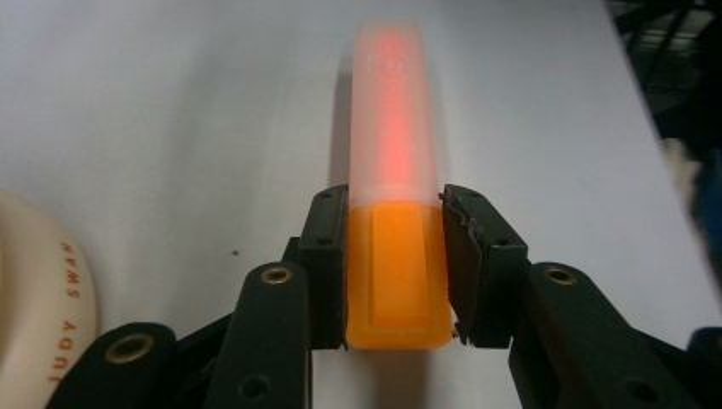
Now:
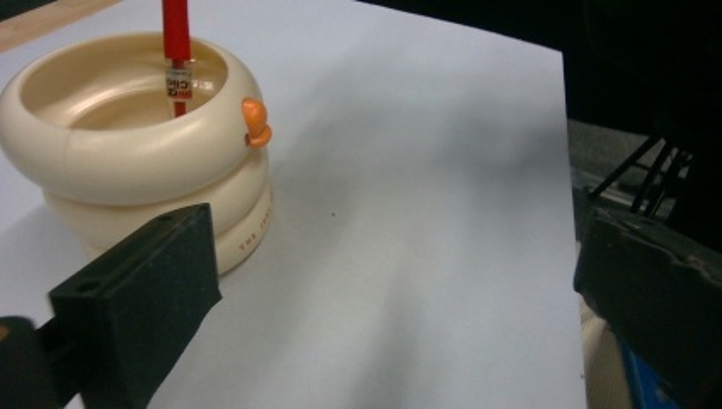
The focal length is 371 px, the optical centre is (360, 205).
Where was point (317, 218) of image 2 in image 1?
[210, 274]
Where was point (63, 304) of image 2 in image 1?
on the gripper
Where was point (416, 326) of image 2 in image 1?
out of view
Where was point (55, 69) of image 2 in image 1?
out of view
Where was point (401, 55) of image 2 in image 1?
out of view
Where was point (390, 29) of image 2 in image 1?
out of view
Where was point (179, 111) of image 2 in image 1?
out of view
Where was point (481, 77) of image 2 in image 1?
out of view
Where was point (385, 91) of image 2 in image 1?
out of view
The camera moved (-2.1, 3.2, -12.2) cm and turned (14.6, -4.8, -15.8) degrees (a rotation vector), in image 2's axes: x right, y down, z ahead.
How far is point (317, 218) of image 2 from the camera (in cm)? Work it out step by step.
Same point in image 1: (210, 274)
Lens distortion: small
With the camera's turn undone = (210, 274) rotated by (-14.6, 4.8, 15.8) degrees = (209, 331)
Shift in y = 331 − 218 = 113 px
Pixels from centre = 331 − 205 = 126 px
Depth = (focal length × move down − pixels from centre × move ahead) ÷ shift = (371 × 3.2 − 126 × (-12.2)) ÷ 113 = (1187.2 − (-1537.2)) ÷ 113 = 2724.4 ÷ 113 = 24.1 cm
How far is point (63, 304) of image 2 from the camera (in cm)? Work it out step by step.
Same point in image 1: it moves with the camera, so can't triangulate
Depth by eye ≈ 5.1 cm
